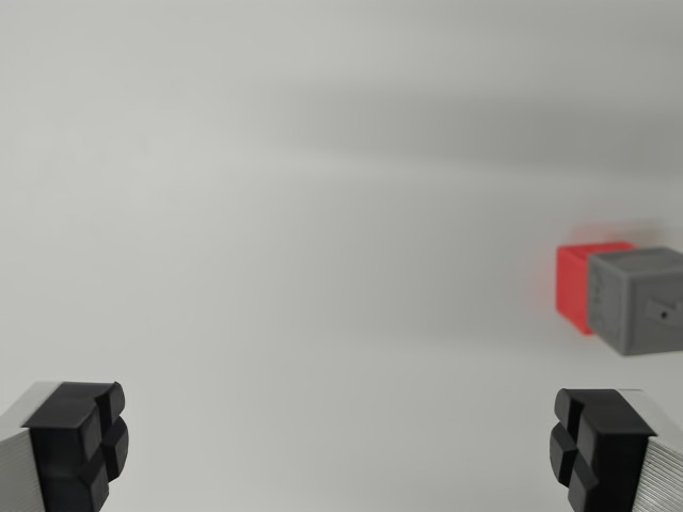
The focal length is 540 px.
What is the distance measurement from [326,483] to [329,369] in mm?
110

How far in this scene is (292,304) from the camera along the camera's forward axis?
1.446 ft

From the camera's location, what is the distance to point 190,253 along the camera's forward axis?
42.9cm

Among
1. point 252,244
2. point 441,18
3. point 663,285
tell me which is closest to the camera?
point 663,285

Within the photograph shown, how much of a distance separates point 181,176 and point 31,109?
117 mm

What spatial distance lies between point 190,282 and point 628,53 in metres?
0.37

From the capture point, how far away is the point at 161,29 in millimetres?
388

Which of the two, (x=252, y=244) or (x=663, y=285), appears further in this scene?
(x=252, y=244)

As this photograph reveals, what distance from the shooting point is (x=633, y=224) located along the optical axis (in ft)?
1.41

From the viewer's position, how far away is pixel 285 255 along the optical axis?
43.1cm

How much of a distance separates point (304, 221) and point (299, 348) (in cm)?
10.7

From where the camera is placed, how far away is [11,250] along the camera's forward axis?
1.396ft

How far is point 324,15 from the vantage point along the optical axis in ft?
1.27

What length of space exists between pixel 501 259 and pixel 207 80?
264mm

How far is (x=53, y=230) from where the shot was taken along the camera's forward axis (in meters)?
0.42

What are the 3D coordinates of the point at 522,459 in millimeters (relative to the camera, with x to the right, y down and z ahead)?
(152, 177, 478)

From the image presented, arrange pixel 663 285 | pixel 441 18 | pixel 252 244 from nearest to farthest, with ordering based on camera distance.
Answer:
pixel 663 285, pixel 441 18, pixel 252 244

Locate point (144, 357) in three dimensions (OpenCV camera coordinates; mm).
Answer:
(-170, 83, 450)

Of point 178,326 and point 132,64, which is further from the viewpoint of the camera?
point 178,326

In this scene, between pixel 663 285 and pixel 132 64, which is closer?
pixel 663 285

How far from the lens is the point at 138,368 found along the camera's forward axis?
452mm

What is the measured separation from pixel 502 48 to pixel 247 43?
0.607 ft

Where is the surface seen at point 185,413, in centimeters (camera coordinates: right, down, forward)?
(-14.0, 13.3, 46.2)
